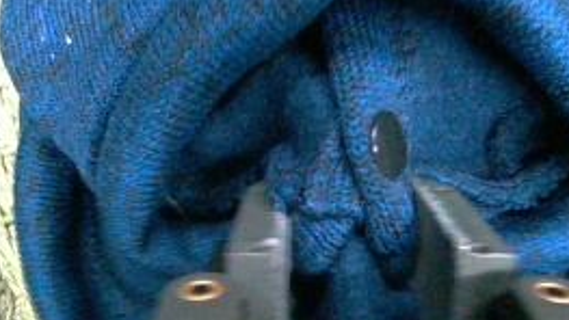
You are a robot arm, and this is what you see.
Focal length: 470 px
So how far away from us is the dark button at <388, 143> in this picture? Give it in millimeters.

91 mm

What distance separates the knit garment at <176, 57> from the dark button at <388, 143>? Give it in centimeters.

4 cm

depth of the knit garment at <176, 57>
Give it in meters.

0.08 m

